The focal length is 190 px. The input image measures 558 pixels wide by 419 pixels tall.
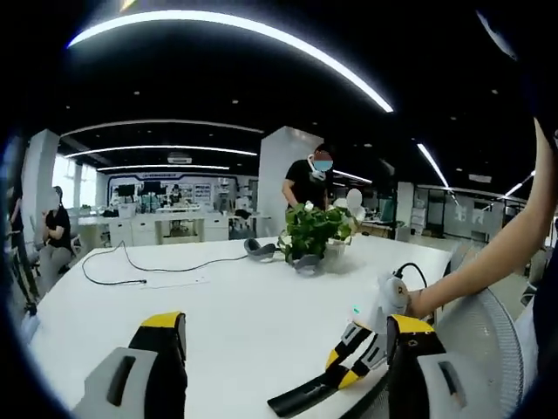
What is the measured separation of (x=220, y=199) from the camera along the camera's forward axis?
3.282m

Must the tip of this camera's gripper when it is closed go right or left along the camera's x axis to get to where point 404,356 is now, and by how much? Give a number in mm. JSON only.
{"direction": "right", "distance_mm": 55}

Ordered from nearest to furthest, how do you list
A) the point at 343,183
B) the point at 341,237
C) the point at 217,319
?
1. the point at 217,319
2. the point at 341,237
3. the point at 343,183

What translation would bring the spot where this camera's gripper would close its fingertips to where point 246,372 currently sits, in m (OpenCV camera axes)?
(-0.071, 0.200, 0.115)

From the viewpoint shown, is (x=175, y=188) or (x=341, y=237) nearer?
(x=341, y=237)

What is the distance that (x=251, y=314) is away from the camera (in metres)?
0.425

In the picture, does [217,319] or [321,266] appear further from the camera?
[321,266]

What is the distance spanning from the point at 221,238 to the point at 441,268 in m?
2.750

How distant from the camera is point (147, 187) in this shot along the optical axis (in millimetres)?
4010

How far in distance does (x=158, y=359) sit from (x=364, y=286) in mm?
663

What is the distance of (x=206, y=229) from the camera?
8.517 feet

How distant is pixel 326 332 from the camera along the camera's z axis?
368 millimetres

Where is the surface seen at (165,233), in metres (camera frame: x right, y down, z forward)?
(-2.941, 0.156, 3.669)

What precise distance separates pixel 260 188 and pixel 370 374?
12.855 ft

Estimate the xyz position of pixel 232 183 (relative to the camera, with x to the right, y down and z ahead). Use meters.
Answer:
(-1.839, -1.399, 5.682)

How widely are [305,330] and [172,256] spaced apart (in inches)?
29.79

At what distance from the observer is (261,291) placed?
1.839 feet

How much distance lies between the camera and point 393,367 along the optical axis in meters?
0.057

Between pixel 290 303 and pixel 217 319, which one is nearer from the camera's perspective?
pixel 217 319

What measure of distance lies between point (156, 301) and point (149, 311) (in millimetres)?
55

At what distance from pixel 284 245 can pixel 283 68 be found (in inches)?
82.72

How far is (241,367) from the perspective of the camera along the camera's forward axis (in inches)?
9.80

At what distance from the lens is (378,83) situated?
157.1 centimetres

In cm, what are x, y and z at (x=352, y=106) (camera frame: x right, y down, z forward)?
(98.6, -185.7, 229.2)

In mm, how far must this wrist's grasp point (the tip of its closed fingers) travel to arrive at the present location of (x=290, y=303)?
407

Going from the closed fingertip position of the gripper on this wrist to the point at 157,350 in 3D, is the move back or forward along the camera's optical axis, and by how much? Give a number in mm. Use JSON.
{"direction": "back", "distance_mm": 73}

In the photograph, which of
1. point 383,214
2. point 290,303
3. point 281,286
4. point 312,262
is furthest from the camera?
point 383,214
